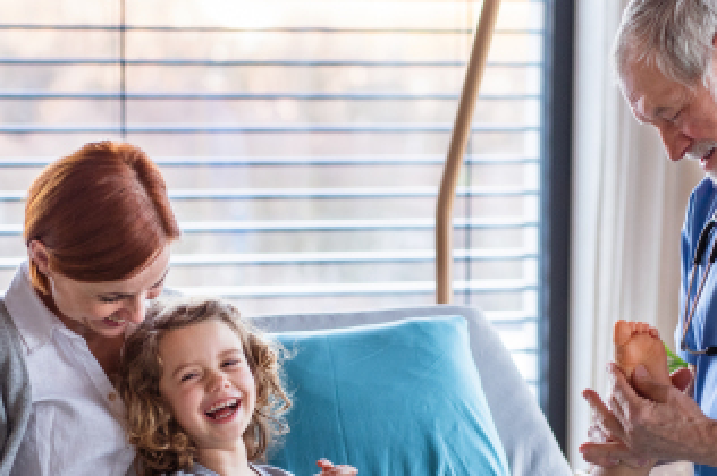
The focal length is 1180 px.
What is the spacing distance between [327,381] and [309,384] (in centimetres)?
3

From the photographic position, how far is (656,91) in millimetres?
1609

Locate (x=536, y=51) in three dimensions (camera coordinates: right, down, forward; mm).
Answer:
(473, -497, 3175)

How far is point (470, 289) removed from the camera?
3163 millimetres

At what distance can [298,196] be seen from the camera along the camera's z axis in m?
3.02

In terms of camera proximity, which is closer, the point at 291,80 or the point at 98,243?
the point at 98,243

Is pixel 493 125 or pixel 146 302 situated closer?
pixel 146 302

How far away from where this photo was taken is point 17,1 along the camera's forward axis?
9.30 feet

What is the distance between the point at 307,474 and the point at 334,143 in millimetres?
1226

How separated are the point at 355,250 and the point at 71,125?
78 centimetres

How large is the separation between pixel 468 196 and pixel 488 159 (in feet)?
0.36

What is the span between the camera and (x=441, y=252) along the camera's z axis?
98.6 inches

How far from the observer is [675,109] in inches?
63.2

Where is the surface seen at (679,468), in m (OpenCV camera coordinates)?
(0.68, 0.49, 2.49)

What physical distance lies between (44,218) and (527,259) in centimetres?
181

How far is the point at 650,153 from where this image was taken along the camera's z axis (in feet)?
9.49

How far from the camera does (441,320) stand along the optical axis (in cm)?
225

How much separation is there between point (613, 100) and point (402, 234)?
63cm

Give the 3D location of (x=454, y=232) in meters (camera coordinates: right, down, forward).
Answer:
(0.26, -0.01, 3.16)

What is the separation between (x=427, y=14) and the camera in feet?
10.0
